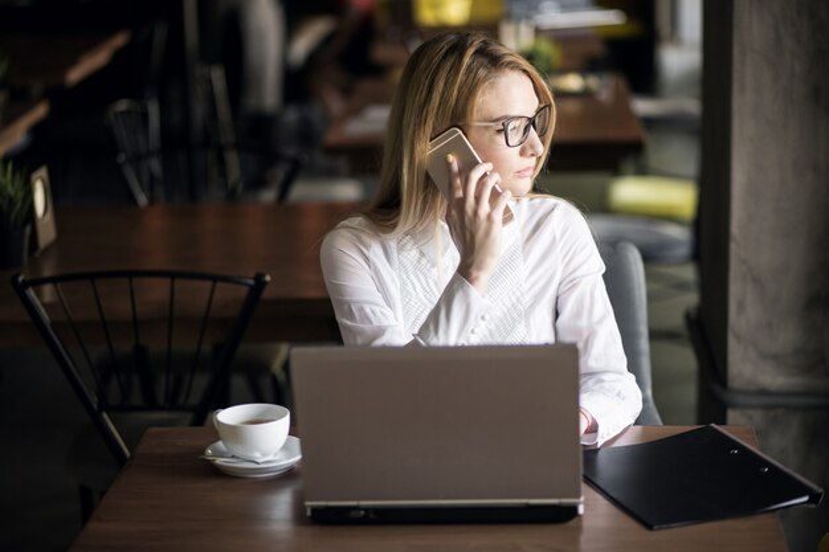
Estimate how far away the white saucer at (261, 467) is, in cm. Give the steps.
Endpoints: (200, 458), (301, 451)
Real size ≈ 13.6 cm
Apparent size = √((301 - 200)² + (458 - 451)²) = 101 px
Focal length ≈ 1990 px
Depth = focal length × real size / apparent size = 1990 × 13.6 / 101 = 268.0 cm
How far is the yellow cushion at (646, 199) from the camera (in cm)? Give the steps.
Endpoints: (607, 189), (697, 203)
Real size ≈ 32.5 cm
Apparent size = √((697 - 607)² + (203 - 189)²) = 91 px
Depth = focal length × real size / apparent size = 1990 × 32.5 / 91 = 710.7 cm
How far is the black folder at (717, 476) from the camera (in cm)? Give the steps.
Endpoints: (584, 453), (822, 494)
Real size ≈ 31.3 cm
Apparent size = √((822 - 584)² + (494 - 453)²) = 242 px
Depth = focal length × real size / apparent size = 1990 × 31.3 / 242 = 257.4 cm
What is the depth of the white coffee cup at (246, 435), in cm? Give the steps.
Endpoints: (213, 423), (290, 423)
Real size ≈ 10.5 cm
Apparent size = 290 - 213 = 77 px
Depth = focal length × real size / apparent size = 1990 × 10.5 / 77 = 271.4 cm
